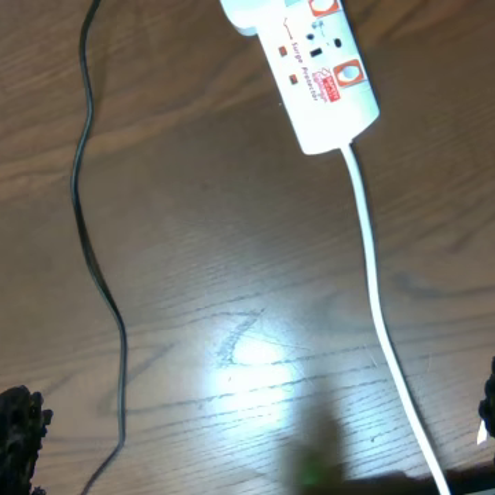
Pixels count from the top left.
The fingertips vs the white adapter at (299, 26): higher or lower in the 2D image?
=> lower
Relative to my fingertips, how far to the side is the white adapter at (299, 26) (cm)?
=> 3.8 to the right
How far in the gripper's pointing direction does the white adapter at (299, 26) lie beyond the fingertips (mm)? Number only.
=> 293
